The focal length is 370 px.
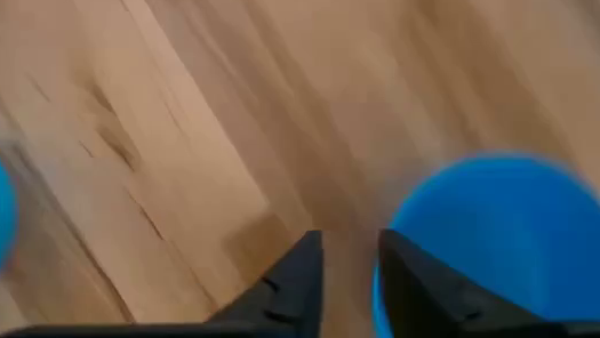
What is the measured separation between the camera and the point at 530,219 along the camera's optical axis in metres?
0.174

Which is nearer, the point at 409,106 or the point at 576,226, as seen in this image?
the point at 576,226

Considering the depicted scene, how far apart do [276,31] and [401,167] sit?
106mm

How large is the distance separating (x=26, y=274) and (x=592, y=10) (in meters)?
0.365

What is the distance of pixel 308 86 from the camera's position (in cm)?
21.2

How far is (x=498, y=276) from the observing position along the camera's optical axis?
183 mm

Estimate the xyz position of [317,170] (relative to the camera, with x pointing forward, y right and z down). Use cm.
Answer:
(20.5, 1.0, 0.1)

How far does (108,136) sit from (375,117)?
146 mm

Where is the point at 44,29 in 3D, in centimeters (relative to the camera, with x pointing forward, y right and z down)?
(20.7, -13.7, -7.5)

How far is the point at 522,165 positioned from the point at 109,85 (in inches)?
8.34

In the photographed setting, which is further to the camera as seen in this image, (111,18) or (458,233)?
(111,18)

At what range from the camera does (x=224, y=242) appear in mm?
196

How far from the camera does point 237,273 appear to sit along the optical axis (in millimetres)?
193

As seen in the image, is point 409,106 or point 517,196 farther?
point 409,106

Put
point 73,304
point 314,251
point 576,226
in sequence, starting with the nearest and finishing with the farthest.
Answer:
point 314,251 < point 576,226 < point 73,304

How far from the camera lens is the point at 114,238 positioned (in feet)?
0.631

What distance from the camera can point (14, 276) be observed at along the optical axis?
187 millimetres

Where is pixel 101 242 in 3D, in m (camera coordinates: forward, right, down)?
(0.192, -0.101, 0.038)

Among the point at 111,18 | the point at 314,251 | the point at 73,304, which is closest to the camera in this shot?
the point at 314,251

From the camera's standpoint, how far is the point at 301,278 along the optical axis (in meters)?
0.072

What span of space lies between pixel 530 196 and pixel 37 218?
0.799 ft

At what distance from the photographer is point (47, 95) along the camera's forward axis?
0.202 metres

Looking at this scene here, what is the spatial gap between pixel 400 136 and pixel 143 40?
6.03 inches
